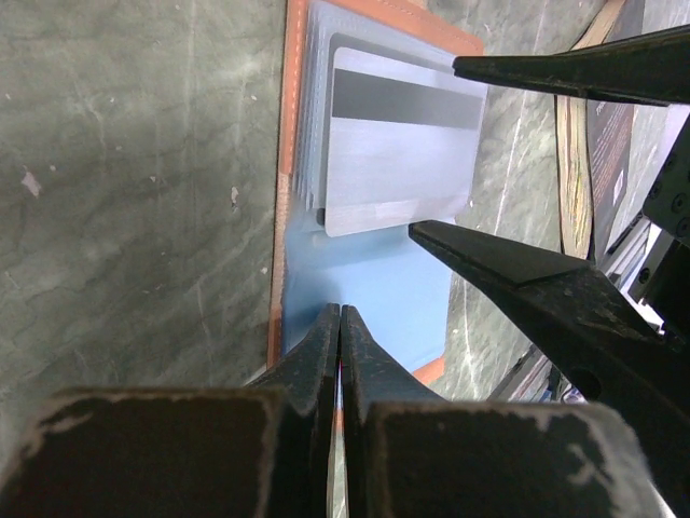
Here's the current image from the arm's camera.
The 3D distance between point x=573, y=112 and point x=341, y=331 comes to 230 mm.
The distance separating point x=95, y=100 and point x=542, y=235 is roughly 299 mm.
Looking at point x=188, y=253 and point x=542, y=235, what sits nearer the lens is point x=188, y=253.
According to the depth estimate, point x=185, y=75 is 100 mm from the camera.
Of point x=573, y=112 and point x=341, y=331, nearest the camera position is point x=341, y=331.
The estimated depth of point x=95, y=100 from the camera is 89 mm.
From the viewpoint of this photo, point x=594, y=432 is 32 mm away.
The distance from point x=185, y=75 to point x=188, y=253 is 44 mm.
